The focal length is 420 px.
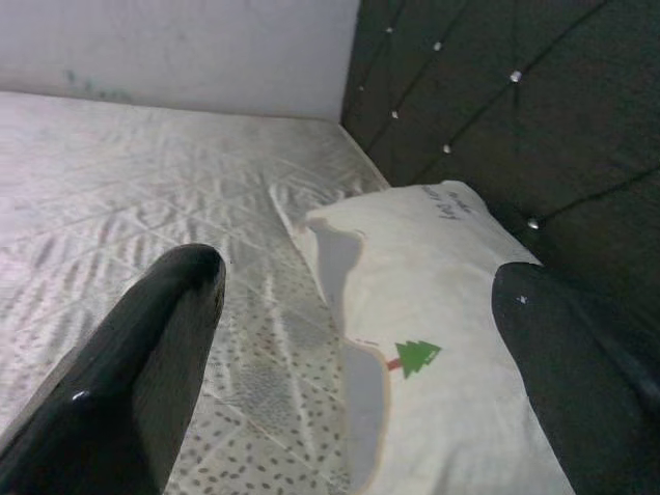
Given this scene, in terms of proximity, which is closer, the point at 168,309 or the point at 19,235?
the point at 168,309

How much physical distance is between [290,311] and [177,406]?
574 millimetres

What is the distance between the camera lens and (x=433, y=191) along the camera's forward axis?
0.714m

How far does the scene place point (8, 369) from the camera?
48.0 cm

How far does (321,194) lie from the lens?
99.3cm

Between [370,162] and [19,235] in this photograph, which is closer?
[19,235]

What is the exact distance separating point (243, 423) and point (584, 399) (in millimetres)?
463

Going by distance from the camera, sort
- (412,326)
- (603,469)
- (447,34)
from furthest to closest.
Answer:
1. (447,34)
2. (412,326)
3. (603,469)

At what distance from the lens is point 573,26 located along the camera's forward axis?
1.931ft

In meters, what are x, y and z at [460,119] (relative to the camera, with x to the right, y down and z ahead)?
(0.255, -0.250, 0.820)

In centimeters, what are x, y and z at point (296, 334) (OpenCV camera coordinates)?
(-4.9, 12.6, 61.0)

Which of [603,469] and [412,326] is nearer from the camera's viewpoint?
[603,469]

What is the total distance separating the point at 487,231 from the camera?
597 millimetres

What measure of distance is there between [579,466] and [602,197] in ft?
1.884

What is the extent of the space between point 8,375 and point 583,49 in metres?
0.825

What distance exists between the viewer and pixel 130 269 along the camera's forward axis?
0.658m

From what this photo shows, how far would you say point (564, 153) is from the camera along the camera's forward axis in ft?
1.972

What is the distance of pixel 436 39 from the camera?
892 millimetres

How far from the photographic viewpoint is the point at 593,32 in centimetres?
56.1

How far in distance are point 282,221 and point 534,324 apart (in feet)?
2.612

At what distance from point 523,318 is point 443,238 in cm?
49.4

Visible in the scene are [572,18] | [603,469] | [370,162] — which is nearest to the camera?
[603,469]

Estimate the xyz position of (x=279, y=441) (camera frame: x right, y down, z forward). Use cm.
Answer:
(-5.6, 21.5, 46.7)
